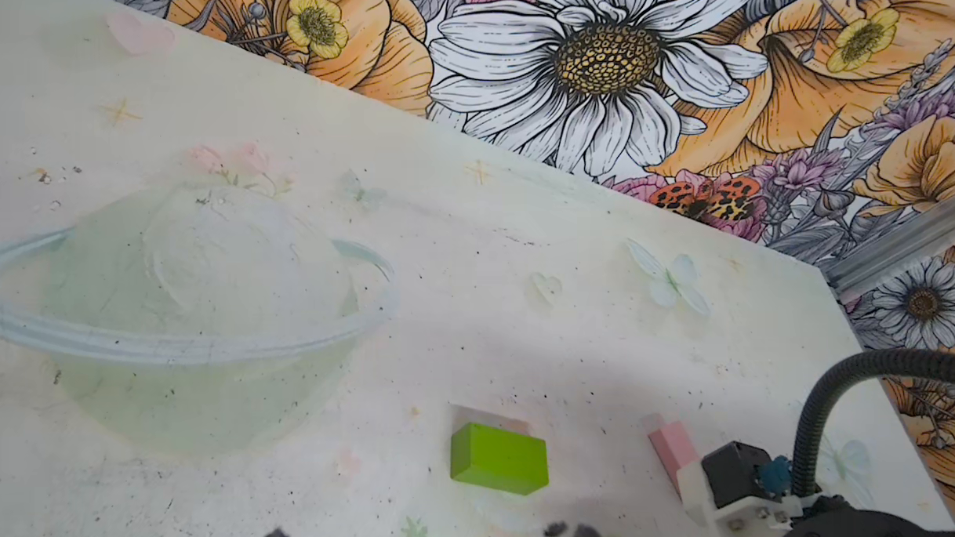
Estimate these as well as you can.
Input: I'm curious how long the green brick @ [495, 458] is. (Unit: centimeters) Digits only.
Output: 6.8
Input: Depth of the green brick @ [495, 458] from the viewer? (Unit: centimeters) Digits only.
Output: 35.0
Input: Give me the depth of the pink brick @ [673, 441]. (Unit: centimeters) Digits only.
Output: 44.8
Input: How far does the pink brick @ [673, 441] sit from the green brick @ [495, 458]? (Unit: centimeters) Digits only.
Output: 19.1
